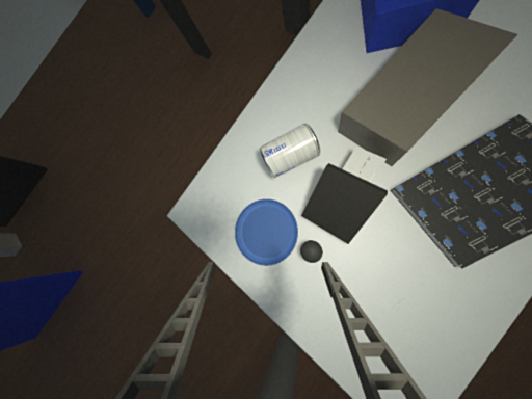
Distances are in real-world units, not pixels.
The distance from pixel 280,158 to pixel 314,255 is 193 millimetres.
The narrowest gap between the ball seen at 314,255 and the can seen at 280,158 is 145 millimetres.
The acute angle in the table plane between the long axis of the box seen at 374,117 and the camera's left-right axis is 46°.
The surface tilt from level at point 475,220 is 0°.
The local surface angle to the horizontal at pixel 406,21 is 90°.
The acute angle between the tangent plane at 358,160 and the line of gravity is 90°.
